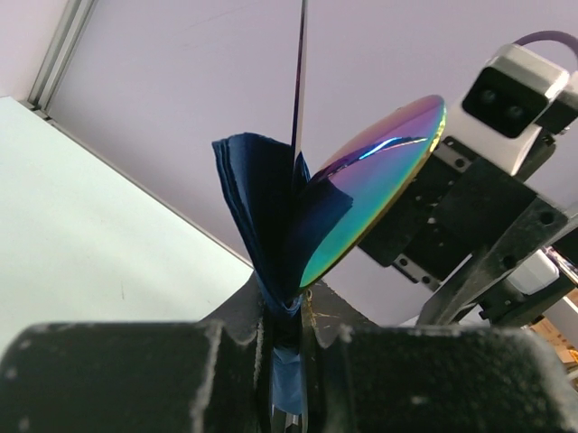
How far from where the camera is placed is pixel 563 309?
3.061ft

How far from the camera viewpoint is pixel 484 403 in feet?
0.100

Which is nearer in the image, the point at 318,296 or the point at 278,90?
the point at 318,296

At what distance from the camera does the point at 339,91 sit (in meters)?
0.696

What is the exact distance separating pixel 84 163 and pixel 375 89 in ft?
1.933

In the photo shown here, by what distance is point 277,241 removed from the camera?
0.297 feet

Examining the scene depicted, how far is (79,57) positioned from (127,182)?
0.861ft

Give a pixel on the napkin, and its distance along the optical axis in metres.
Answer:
(262, 207), 0.087 metres

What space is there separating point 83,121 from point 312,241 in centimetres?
83.8

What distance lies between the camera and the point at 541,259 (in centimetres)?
46.5

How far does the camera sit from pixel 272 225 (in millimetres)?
90

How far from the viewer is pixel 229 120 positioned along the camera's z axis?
2.411ft

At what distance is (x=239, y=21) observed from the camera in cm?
65.3

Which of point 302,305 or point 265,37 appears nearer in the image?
point 302,305

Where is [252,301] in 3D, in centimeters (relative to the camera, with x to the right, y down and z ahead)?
(-1.1, 2.2, 9.4)

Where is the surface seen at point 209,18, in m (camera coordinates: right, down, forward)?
(-0.153, -0.375, 0.654)

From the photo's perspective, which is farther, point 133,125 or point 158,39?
point 133,125

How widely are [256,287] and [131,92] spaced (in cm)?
75.1
